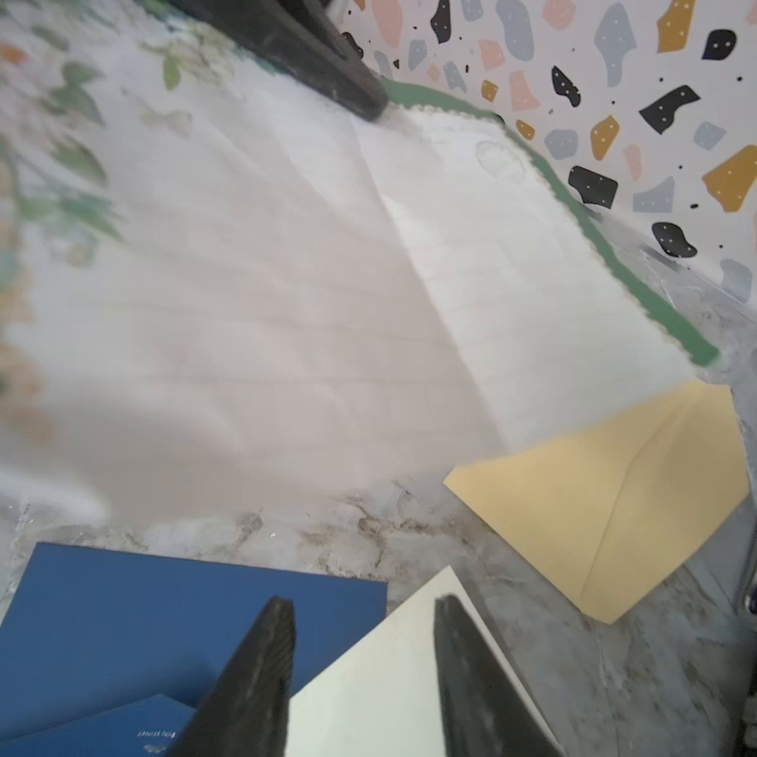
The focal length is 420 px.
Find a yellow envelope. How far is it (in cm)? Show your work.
Location: (608, 503)
Edge pixels: (518, 551), (745, 465)
Size in pixels = sqrt((745 - 518)^2 + (551 - 465)^2) = 243 px
Real size: about 15.5 cm
Depth = focal length * real size / size in pixels = 420 * 15.5 / 243 = 26.8 cm
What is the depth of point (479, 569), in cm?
27.5
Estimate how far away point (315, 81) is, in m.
0.12
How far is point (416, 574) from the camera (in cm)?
27.2
